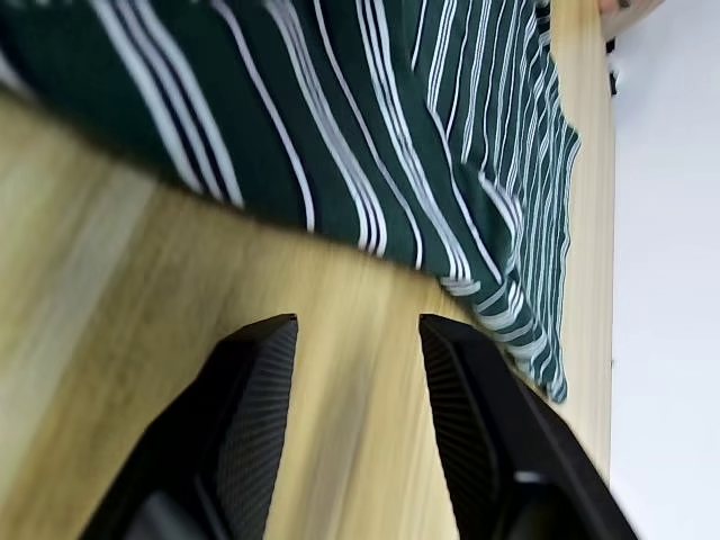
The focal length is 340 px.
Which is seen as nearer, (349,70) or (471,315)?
(349,70)

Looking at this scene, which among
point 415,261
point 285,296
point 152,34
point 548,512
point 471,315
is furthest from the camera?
point 471,315

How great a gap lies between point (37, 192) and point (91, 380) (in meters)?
0.038

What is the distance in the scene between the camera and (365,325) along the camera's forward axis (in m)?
0.136

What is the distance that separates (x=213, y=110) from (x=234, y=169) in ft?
0.046

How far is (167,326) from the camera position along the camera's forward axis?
8.1cm

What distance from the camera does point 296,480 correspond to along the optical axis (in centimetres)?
11.1

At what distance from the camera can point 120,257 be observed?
0.074 meters

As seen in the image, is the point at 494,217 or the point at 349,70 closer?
the point at 349,70

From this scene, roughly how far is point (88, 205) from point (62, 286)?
17 millimetres

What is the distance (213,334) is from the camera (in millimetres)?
90

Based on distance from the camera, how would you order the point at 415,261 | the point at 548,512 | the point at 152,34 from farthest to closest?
1. the point at 415,261
2. the point at 152,34
3. the point at 548,512

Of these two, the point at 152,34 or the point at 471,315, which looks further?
the point at 471,315

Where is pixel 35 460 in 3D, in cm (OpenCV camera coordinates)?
(-6.0, 3.1, 6.2)

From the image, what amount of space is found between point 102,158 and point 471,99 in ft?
0.644

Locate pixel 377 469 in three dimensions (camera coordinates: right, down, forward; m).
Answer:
(0.007, 0.073, 0.140)

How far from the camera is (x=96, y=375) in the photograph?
0.070 metres

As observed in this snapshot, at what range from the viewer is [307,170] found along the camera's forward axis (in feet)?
0.347

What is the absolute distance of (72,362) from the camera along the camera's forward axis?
67mm

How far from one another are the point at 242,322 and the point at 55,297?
41 millimetres

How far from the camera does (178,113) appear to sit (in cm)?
7.9

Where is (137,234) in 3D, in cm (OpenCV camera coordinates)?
(-5.0, -1.3, 7.7)
